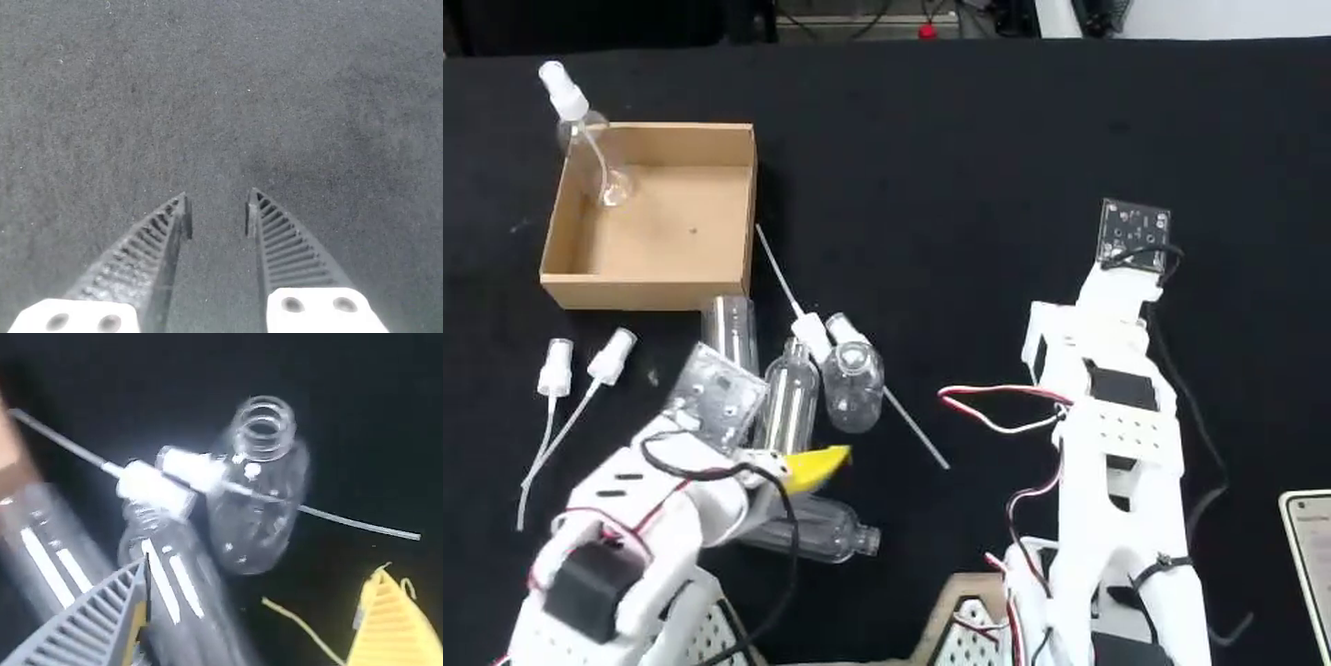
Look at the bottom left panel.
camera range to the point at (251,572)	24.4 cm
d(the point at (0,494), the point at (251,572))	14.6 cm
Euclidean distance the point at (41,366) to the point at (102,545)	18.3 cm
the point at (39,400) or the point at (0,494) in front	The point at (0,494)
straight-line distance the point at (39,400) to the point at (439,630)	31.4 cm
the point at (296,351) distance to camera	33.6 cm
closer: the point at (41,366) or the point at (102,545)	The point at (102,545)
